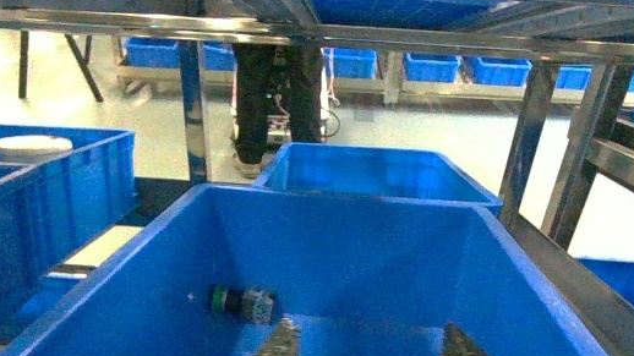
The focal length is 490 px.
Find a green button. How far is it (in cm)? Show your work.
Location: (241, 305)
Opposite edges: (209, 300), (274, 308)
Apparent span = sqrt((274 - 209)^2 + (308 - 300)^2) = 65 px
True span: about 8.3 cm
Depth = focal length * true span / apparent span = 490 * 8.3 / 65 = 62.6 cm
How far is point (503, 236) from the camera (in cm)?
50.0
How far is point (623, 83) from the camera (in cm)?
86.1
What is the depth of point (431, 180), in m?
1.02
